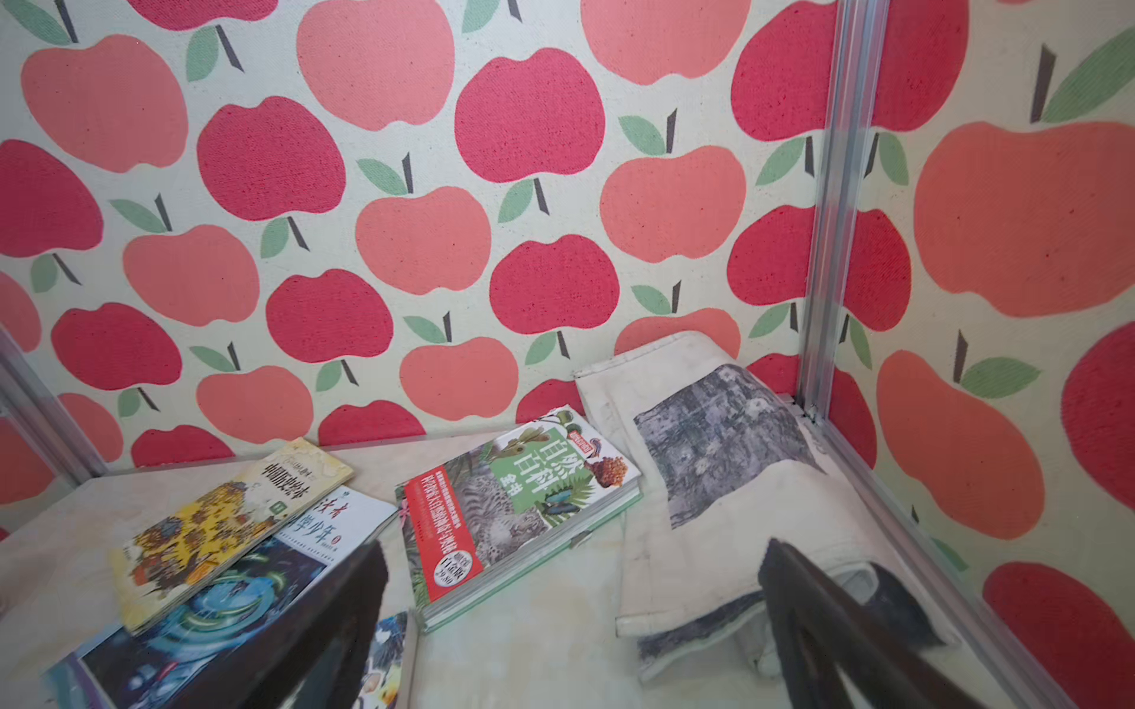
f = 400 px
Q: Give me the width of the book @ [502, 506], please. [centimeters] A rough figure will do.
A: 25
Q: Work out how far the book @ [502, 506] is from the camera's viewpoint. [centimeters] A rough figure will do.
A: 44
